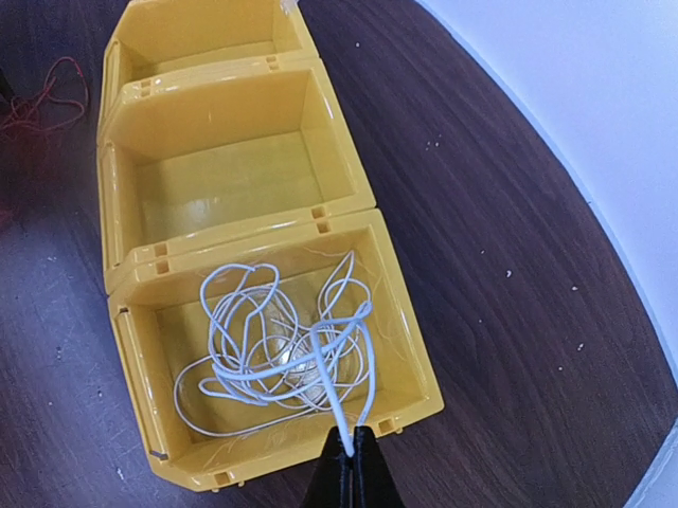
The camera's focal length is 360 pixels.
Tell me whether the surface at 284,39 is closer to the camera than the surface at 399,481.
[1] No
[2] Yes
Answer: 1
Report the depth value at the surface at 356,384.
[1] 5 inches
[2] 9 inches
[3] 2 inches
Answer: 2
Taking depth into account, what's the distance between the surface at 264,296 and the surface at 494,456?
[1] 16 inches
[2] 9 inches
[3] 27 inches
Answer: 2
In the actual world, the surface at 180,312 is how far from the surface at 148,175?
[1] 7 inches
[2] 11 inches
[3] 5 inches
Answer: 3
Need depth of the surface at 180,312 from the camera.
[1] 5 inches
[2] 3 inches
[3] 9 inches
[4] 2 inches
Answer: 3
